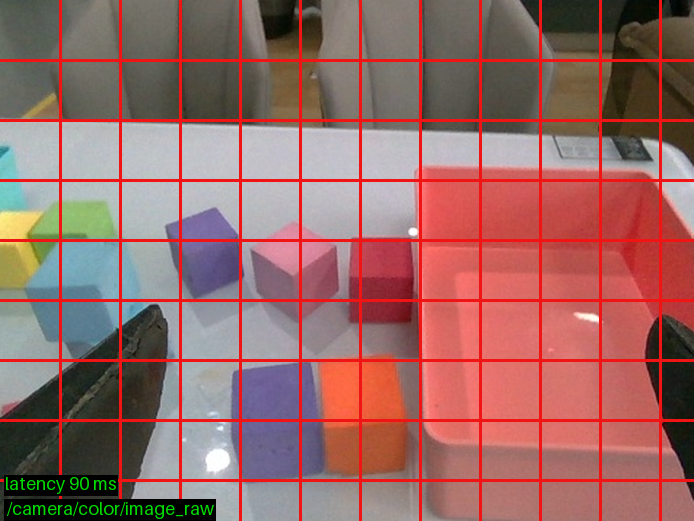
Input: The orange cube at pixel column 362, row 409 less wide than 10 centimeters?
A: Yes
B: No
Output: A
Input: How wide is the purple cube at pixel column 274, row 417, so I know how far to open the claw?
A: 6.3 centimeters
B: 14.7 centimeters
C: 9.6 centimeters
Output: A
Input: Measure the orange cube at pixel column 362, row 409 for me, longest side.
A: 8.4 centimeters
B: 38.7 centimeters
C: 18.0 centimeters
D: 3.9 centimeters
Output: A
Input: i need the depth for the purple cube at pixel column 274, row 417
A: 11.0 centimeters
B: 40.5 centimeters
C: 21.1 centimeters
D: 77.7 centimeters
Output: B
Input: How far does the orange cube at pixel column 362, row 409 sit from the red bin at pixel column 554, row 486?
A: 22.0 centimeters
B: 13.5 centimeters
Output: B
